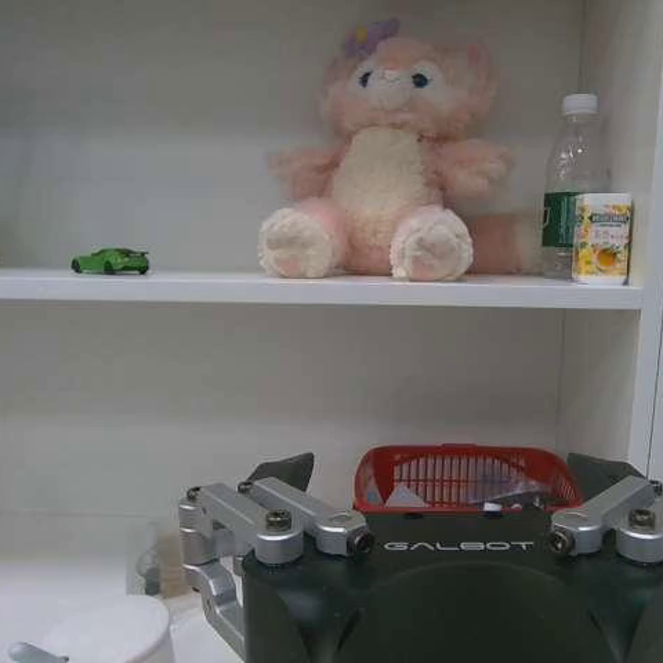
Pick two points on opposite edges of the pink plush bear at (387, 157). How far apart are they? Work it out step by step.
Real size ≈ 24.0 cm
Edge pixels: (278, 155), (509, 160)
Apparent size = √((509 − 278)² + (160 − 155)²) = 231 px
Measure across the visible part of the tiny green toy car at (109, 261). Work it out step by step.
Real size ≈ 7.5 cm
Edge pixels: (72, 261), (147, 261)
Apparent size = 147 − 72 = 75 px
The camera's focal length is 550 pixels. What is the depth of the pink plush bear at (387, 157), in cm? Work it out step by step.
Distance = focal length × real size / apparent size = 550 × 24.0 / 231 = 57.1 cm
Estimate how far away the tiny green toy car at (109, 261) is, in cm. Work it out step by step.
Distance = focal length × real size / apparent size = 550 × 7.5 / 75 = 55.0 cm
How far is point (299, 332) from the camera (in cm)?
71.0
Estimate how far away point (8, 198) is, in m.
0.683
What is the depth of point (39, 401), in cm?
73.0
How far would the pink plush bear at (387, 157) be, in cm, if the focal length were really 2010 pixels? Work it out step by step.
Distance = focal length × real size / apparent size = 2010 × 24.0 / 231 = 208.8 cm
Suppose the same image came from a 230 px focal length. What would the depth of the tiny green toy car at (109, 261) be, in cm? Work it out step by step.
Distance = focal length × real size / apparent size = 230 × 7.5 / 75 = 23.0 cm
